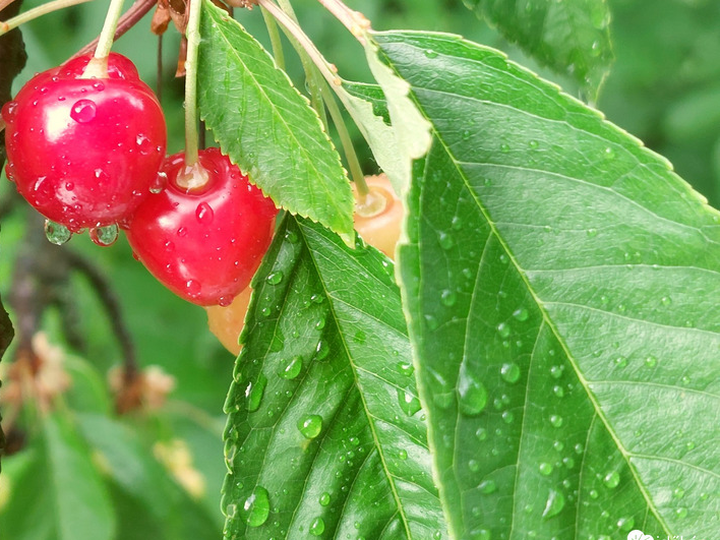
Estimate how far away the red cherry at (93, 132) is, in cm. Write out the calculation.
Edge pixels: (83, 55), (83, 230)
True size: about 2.2 cm
Size in the image = 230 - 55 = 175 px
Focal length: about 2450 px
Distance from the camera = focal length * true size / size in the image = 2450 * 2.2 / 175 = 30.8 cm
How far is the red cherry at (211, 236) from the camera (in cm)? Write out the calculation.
Edge pixels: (238, 168), (164, 286)
True size: about 1.8 cm
Size in the image = sqrt((238 - 164)^2 + (286 - 168)^2) = 139 px
Distance from the camera = focal length * true size / size in the image = 2450 * 1.8 / 139 = 31.7 cm
